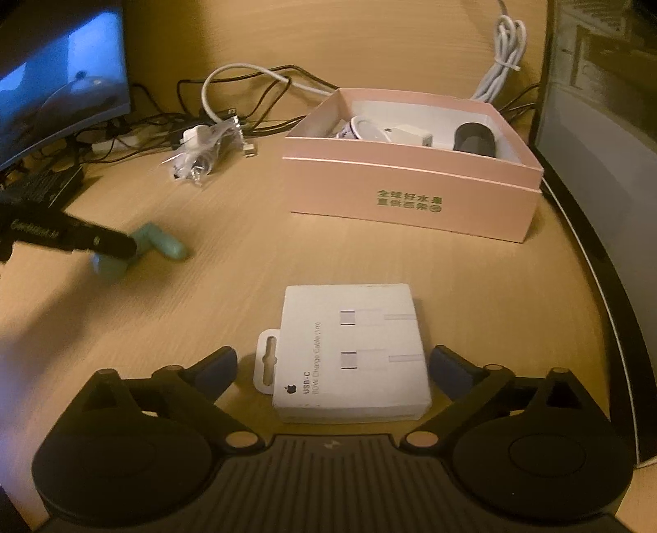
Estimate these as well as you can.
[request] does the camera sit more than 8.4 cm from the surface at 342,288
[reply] yep
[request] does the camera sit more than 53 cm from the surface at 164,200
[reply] nope
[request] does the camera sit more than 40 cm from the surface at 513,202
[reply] nope
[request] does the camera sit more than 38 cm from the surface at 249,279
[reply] nope
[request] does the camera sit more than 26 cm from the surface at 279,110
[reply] yep
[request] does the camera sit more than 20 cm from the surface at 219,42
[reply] yep
